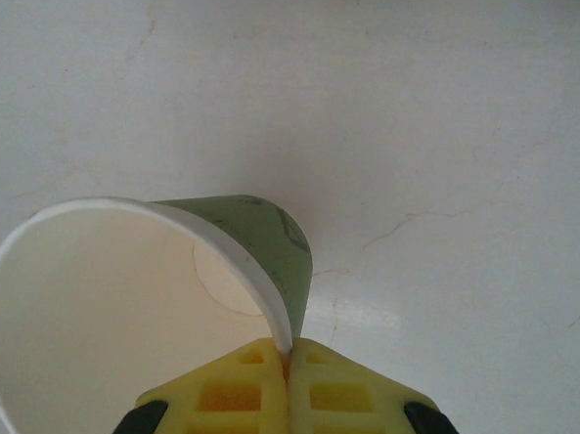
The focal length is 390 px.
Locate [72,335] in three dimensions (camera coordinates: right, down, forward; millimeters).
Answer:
(-72, 39, 124)

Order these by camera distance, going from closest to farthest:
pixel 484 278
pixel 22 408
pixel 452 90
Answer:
pixel 22 408
pixel 452 90
pixel 484 278

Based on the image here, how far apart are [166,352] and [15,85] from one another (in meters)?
0.177

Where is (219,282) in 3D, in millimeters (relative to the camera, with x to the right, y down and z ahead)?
(-36, 34, 196)

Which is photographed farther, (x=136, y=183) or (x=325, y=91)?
(x=136, y=183)

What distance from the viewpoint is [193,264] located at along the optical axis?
0.633 feet

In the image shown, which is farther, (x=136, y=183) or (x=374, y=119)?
(x=136, y=183)

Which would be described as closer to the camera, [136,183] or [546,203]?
[546,203]

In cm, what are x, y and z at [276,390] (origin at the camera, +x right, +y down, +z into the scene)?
(-0.2, 3.0, 6.7)

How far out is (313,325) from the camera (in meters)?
0.222

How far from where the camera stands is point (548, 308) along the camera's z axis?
0.662 feet

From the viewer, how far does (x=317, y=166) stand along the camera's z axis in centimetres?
20.0

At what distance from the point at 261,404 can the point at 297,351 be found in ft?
0.067

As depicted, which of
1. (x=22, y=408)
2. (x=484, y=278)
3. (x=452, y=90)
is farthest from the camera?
(x=484, y=278)

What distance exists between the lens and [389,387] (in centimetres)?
6.9

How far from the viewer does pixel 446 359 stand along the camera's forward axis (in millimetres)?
217

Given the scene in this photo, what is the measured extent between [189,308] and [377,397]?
0.422 feet

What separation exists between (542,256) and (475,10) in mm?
123

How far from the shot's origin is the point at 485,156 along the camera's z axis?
0.616 ft

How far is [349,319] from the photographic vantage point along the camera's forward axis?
219 millimetres

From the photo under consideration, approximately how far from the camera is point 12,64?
0.688 feet

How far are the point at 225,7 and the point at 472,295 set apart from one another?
0.195 m

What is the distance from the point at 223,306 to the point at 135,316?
5.4cm
